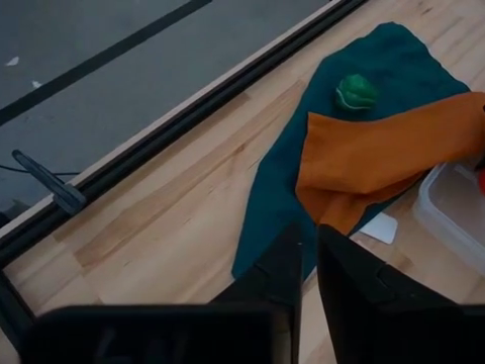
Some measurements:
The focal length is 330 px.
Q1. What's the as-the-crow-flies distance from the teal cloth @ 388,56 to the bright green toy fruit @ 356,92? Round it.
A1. Roughly 5 inches in a straight line.

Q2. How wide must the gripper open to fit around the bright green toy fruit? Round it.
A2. 2 inches

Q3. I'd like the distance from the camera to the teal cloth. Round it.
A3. 20 inches or so.

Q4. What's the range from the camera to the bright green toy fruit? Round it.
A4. Roughly 17 inches from the viewpoint.

